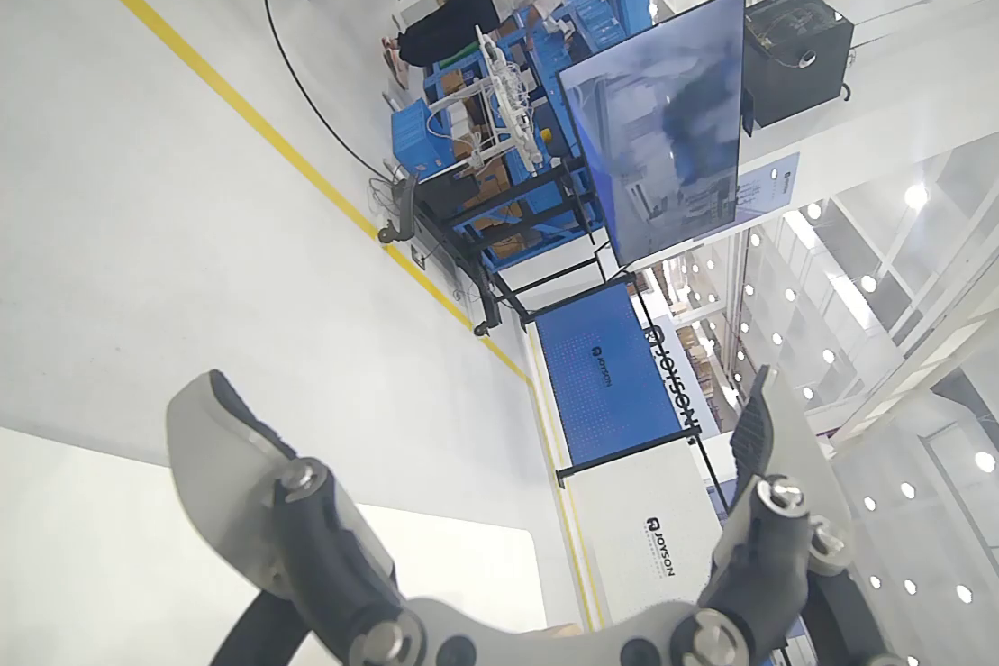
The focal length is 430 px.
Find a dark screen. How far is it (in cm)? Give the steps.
Pixel: (665, 141)
Opposite edges: (586, 159), (740, 110)
Apparent span = √((740 − 586)² + (159 − 110)²) = 162 px
Physical span ≈ 79.6 cm
Distance = focal length × physical span ÷ apparent span = 430 × 79.6 ÷ 162 = 211.3 cm
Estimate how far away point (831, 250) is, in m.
5.330
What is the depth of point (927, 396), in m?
4.842
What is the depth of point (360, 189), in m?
2.009
